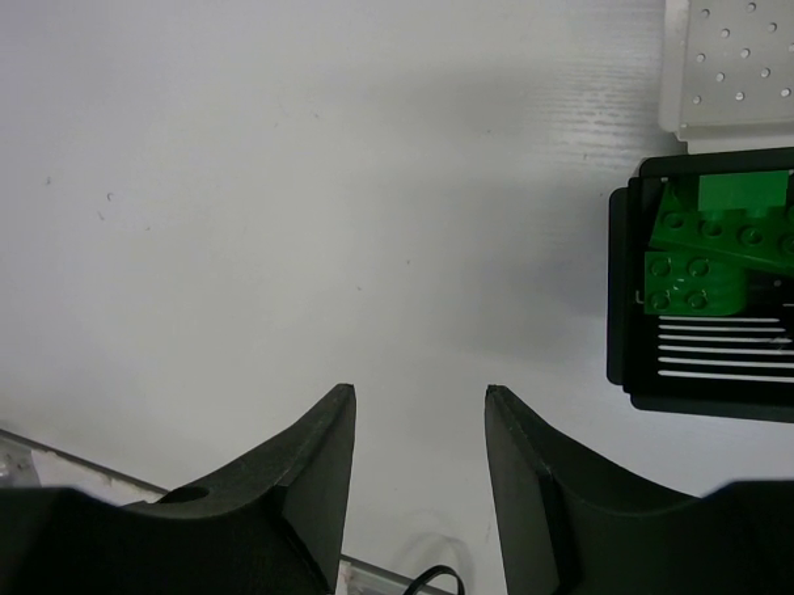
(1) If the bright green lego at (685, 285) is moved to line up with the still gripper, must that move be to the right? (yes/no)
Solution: No
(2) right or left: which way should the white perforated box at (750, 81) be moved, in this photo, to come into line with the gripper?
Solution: left
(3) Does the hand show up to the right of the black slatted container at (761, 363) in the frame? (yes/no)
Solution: No
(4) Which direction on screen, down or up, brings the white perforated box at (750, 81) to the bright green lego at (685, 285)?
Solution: down
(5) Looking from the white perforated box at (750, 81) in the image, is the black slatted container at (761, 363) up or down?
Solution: down
